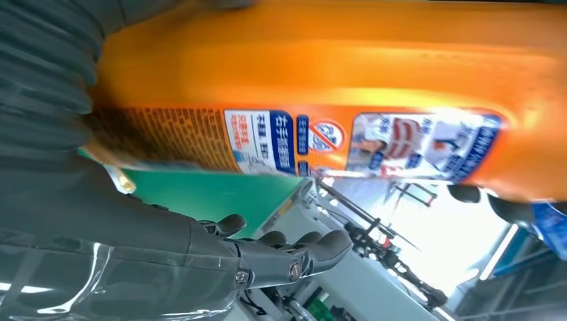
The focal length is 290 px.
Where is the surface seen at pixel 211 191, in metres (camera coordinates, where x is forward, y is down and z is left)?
(0.531, 0.051, 0.131)

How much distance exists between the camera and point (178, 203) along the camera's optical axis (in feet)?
1.57

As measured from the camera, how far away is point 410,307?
1270 mm

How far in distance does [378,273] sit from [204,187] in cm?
119.4

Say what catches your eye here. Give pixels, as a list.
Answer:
- bottle [333,67]

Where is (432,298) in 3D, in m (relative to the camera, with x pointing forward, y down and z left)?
(1.448, 0.682, -0.757)

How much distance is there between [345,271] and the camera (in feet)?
4.78

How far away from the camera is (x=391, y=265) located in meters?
1.67

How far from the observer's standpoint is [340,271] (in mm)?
1467

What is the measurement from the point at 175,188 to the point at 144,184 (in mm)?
56

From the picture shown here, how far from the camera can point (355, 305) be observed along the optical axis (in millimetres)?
1337

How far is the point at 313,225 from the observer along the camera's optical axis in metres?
1.68

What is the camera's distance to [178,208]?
1.595 feet
